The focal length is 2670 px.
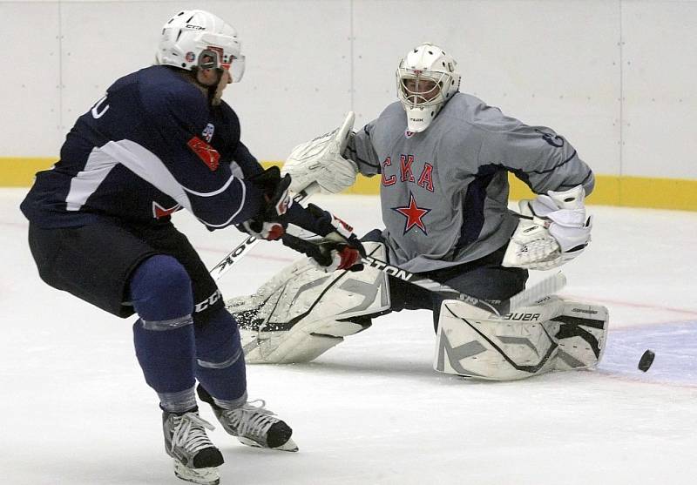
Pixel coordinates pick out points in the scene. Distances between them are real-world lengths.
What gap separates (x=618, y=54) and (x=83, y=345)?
22.5ft

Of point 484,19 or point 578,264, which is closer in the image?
point 578,264

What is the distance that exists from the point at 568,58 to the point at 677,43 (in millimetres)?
953

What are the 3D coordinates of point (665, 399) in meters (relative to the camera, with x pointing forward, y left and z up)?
(6.75, -0.80, -0.40)

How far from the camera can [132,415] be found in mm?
6516

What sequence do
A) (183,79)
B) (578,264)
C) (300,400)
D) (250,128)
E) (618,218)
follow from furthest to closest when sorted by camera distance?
1. (250,128)
2. (618,218)
3. (578,264)
4. (300,400)
5. (183,79)

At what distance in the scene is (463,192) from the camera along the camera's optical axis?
24.9 feet

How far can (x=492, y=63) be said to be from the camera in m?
15.4

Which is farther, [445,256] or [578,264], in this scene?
[578,264]

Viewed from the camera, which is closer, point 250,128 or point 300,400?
point 300,400

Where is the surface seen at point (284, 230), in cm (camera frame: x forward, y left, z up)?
(551, 13, 3)

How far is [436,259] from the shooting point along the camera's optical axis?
7676mm

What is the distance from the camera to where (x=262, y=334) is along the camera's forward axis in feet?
25.5

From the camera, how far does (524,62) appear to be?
15.2 metres

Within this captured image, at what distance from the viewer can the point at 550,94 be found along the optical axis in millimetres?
15062

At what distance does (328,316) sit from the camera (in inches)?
300

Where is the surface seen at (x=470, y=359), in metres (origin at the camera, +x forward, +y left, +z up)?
(7.23, -0.33, -0.32)

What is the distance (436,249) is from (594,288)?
8.81 ft

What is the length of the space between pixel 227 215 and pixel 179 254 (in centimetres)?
45

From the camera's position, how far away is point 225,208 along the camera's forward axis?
5.20 m

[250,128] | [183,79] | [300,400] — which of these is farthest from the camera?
[250,128]

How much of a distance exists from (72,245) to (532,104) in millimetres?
10061

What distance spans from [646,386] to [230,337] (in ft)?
5.74
